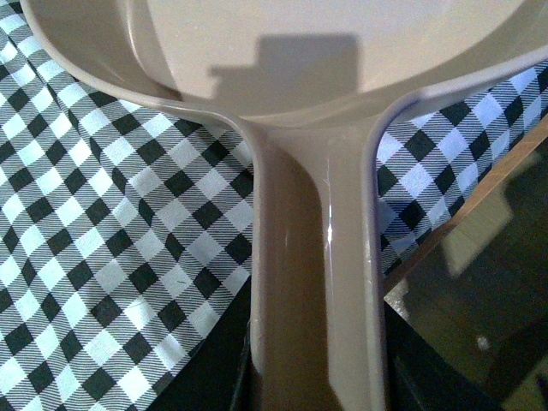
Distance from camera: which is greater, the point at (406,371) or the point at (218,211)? The point at (218,211).
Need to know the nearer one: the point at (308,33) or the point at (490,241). The point at (308,33).
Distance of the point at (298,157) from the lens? 94 mm.
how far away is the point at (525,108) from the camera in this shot 150 mm.
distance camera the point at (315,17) 165 mm.
